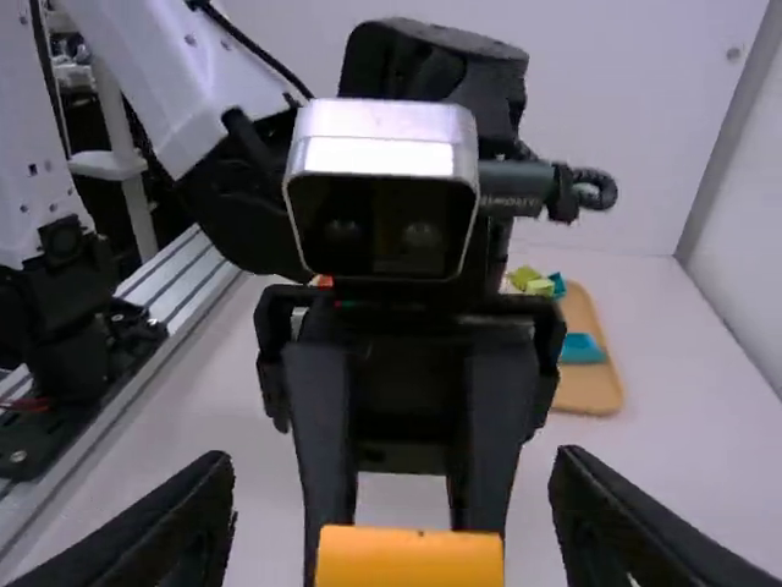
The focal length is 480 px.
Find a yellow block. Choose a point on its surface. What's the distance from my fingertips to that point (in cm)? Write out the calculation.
Where the fingertips would meet: at (396, 475), depth ≈ 9.5 cm
Yellow block: at (409, 559), depth ≈ 8.0 cm
Ahead = object depth − fingertip depth = 8.0 − 9.5 = -1.5 cm
Right of the fingertips ≈ 0.2 cm
Down from the fingertips ≈ 0.9 cm
Distance = √(ahead² + right² + down²) = √((-1.5)² + 0.2² + 0.9²) = 1.8 cm
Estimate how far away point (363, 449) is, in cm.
16.7
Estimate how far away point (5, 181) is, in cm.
30.1
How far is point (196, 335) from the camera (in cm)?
57.6
